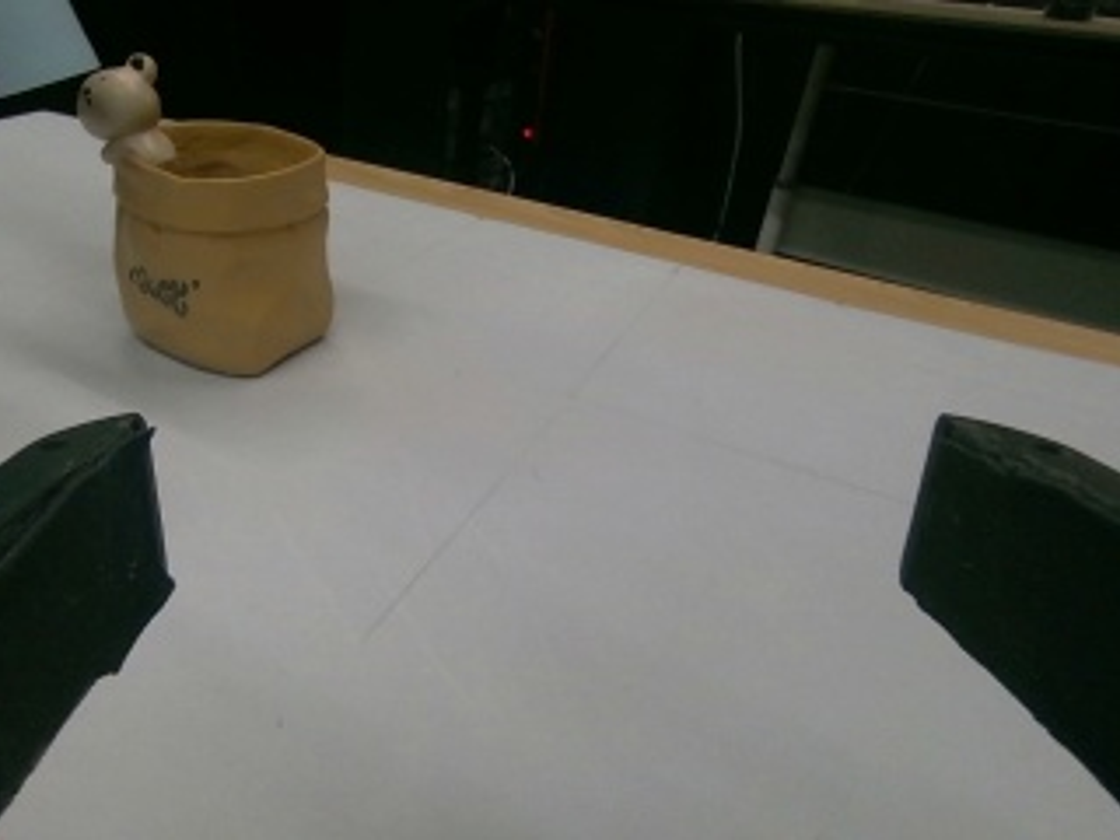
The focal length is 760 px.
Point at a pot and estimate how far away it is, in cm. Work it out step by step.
Location: (218, 239)
Endpoints: (116, 252), (322, 244)
Span in pixels = √((322 - 116)² + (252 - 244)²) = 206 px
Physical span ≈ 7.6 cm
Depth = focal length × physical span / span in pixels = 760 × 7.6 / 206 = 28.0 cm
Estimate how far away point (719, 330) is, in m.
0.341
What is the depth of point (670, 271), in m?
0.395
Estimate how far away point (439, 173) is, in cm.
168.3
